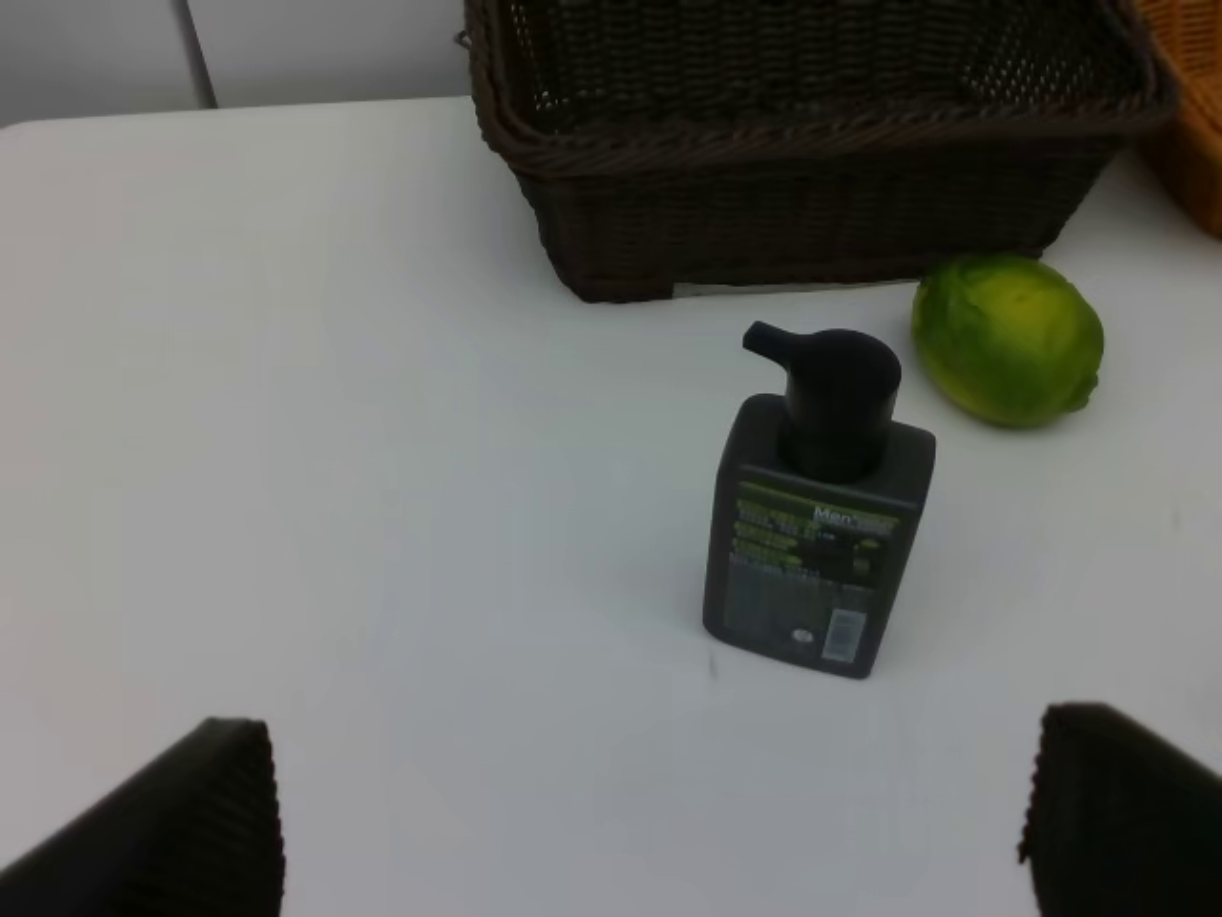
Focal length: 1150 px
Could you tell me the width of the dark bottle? around 6.1 cm
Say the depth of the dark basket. around 45.7 cm
